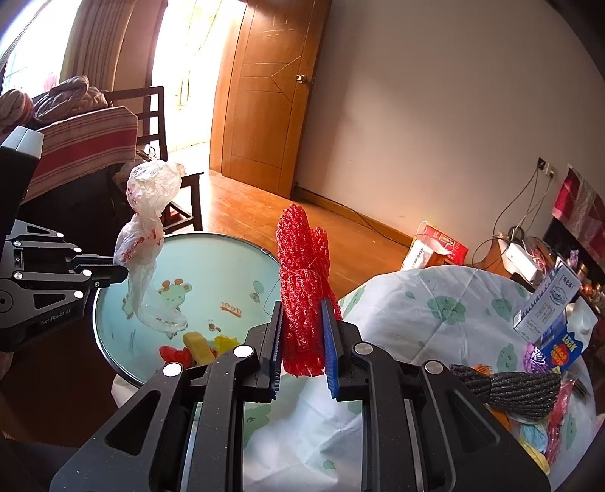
The z-distance from the camera to the spot at <356, 70> is one hundred twenty-five centimetres.
The spot at <380, 127> and the spot at <275, 338> are one hundred sixty-four centimetres apart.
Seen from the camera, the spot at <380, 127> lies at a depth of one hundred thirty-seven centimetres.
The spot at <350, 175> sits one hundred sixty-four centimetres from the camera.
Relative to the camera, the spot at <384, 298> sits at a depth of twenty-four centimetres.
From the viewpoint of this photo, the spot at <275, 338> is nine centimetres away.
Between the spot at <427, 165> and the spot at <191, 382>, the greater distance from the camera belongs to the spot at <427, 165>.
